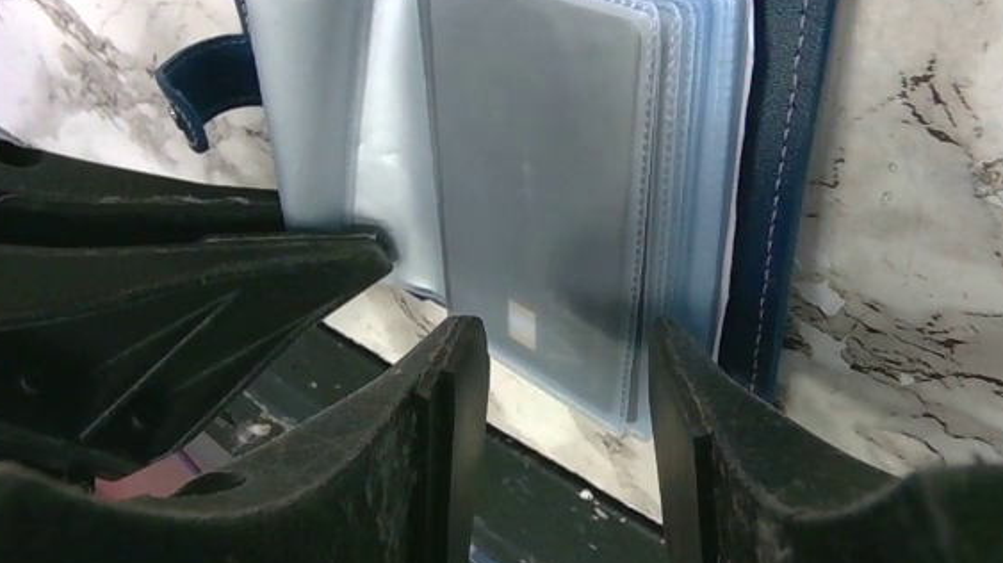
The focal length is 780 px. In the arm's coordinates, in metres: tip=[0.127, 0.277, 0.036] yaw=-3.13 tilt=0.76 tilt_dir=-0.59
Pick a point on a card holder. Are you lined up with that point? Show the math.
Card holder: pixel (207, 75)
Going straight down, the gripper lands at: (609, 303)
Gap right in the image ≈ -0.111 m
Gap up in the image ≈ 0.034 m
Image right, in the arm's axes = (cos(yaw), sin(yaw)) = (cos(-3.13), sin(-3.13)) = (-1.000, -0.012)
Image up, in the arm's axes = (-sin(yaw), cos(yaw)) = (0.012, -1.000)
Move = gap right · image right + gap up · image up = -0.111 · (-1.000, -0.012) + 0.034 · (0.012, -1.000) = (0.111, -0.033) m
Target = tip + move = (0.127, 0.277) + (0.111, -0.033) = (0.238, 0.244) m
Distance to move = √(0.111² + (-0.033)²) = 0.116 m
Lined up (within 0.02 m)? 0.116 ≥ 0.02, so no
